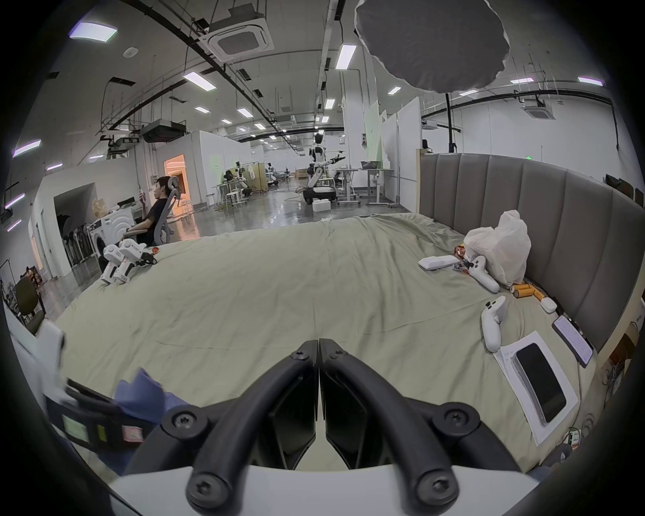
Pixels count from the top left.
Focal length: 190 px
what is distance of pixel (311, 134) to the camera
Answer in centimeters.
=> 595 cm
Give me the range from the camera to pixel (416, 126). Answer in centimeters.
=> 197 cm
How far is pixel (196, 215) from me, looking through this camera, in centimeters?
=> 493 cm
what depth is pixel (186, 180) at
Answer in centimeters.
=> 521 cm
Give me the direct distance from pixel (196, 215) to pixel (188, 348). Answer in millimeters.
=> 6072 mm
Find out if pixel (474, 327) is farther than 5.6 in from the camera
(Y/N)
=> Y
